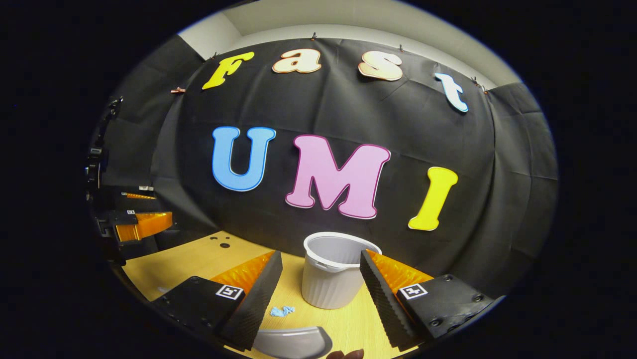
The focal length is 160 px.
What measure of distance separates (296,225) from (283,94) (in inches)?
25.44

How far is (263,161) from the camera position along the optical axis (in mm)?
625

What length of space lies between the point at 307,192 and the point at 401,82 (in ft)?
2.271

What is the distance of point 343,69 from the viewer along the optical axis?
1.747 feet

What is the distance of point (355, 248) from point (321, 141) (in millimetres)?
436

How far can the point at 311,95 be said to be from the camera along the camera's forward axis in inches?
22.41

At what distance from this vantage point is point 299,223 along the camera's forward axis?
2.089ft

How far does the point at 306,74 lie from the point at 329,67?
0.363 ft

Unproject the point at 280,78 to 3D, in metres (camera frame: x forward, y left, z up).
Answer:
(0.583, 0.183, 0.562)

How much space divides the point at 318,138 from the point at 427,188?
48.8 cm

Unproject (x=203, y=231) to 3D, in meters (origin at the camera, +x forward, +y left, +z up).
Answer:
(0.686, 0.658, -0.308)

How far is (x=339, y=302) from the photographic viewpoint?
34.2 centimetres

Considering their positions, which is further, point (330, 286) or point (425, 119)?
point (425, 119)

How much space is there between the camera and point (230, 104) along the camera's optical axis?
639mm

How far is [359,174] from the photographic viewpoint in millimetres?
562

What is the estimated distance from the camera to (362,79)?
0.530 m

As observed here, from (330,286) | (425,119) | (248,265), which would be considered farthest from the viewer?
(425,119)

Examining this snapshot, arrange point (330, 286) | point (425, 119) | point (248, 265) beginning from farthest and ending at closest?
point (425, 119), point (330, 286), point (248, 265)

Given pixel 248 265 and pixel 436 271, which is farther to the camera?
pixel 436 271

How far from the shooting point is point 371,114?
539 millimetres

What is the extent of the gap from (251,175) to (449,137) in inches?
34.95

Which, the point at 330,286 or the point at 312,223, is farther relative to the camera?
the point at 312,223

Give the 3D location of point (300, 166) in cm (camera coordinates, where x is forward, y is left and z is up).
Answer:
(59.6, 7.1, 7.4)
